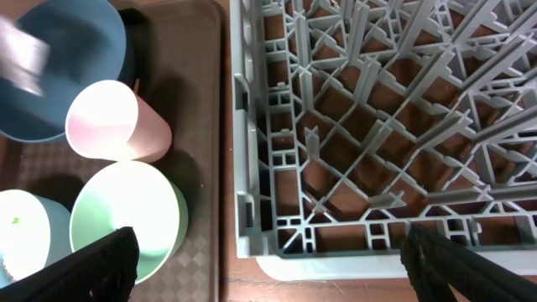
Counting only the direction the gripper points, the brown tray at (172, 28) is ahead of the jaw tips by 32.9 cm.
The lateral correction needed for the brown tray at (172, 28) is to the left.
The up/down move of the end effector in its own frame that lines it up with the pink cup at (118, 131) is 3.0 cm down.
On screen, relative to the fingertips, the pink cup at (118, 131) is higher.
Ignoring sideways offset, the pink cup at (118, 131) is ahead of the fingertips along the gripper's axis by 19.6 cm.
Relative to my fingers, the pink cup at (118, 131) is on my left.
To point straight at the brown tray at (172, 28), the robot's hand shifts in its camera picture up.
